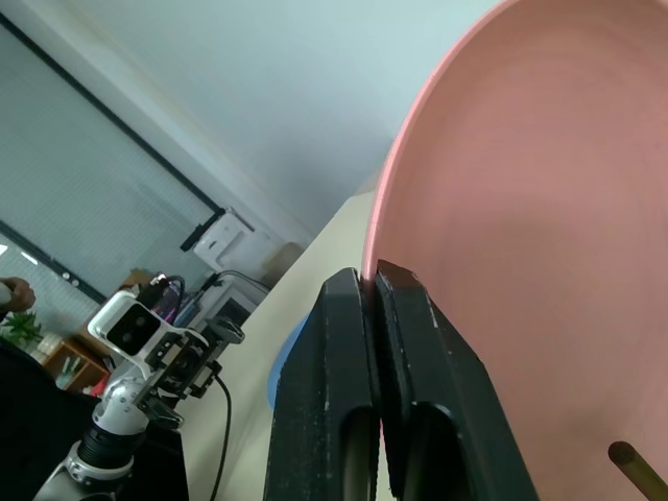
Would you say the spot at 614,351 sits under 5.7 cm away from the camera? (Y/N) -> N
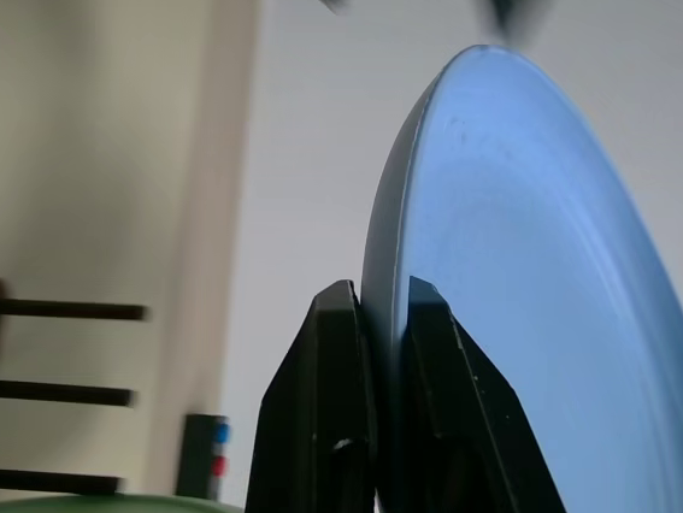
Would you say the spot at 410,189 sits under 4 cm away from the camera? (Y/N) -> N
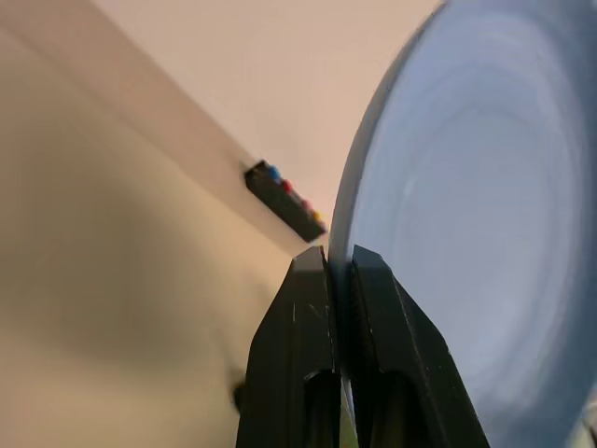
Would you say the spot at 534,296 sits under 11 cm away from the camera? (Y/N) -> N
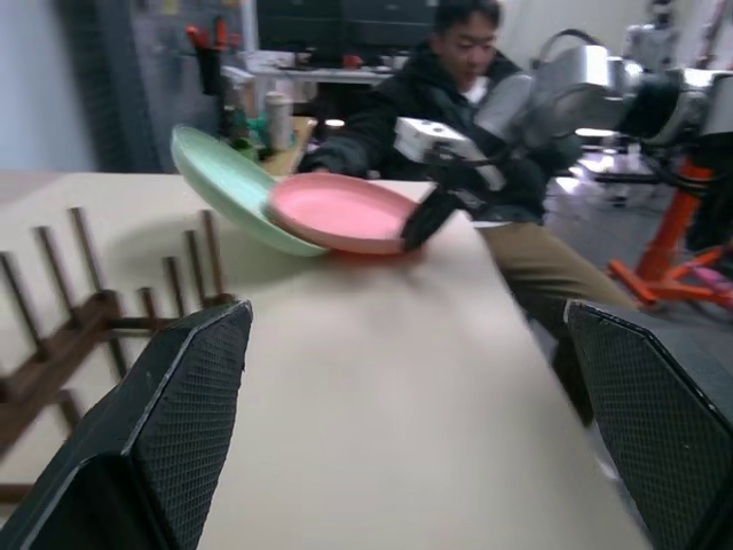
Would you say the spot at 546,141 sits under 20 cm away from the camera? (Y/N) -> N
